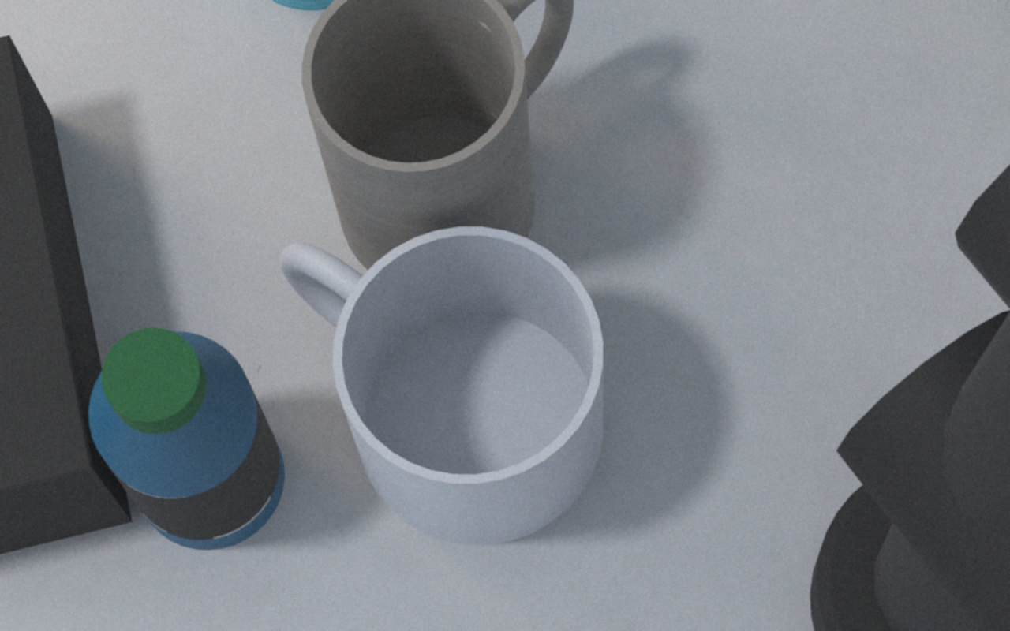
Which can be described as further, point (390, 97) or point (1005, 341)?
point (390, 97)

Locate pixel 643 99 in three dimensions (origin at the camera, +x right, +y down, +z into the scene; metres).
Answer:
(0.051, -0.079, 0.883)

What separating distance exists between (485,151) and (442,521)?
0.428ft

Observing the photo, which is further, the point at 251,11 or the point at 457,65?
the point at 251,11

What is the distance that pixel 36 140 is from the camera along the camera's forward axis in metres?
0.830

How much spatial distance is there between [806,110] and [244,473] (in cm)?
25.2

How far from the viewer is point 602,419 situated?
0.819 metres

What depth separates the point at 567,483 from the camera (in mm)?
805

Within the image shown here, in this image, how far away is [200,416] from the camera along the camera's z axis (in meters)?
0.745

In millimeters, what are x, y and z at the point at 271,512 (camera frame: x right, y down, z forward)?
(-81, 68, 835)

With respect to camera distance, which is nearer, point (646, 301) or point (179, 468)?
point (179, 468)

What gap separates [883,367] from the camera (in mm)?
846

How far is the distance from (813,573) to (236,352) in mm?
217

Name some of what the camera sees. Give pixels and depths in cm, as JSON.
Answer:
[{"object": "mug", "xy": [464, 378], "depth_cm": 84.7}]

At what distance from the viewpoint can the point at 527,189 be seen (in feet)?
2.735

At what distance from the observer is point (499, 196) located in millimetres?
801

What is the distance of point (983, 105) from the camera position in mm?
877

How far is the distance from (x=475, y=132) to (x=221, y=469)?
0.599ft
